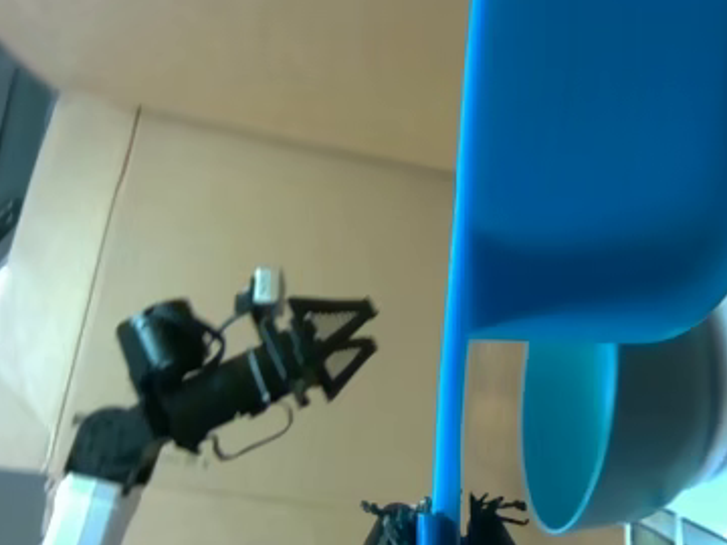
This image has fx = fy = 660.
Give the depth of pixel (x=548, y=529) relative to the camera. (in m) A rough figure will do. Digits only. 0.34
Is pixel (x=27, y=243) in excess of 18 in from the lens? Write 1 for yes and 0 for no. 1
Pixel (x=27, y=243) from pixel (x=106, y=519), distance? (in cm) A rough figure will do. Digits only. 68
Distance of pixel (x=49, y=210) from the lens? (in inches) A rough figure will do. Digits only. 45
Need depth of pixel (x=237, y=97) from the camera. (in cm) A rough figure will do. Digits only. 107
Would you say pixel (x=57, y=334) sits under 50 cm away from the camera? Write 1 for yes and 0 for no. 0
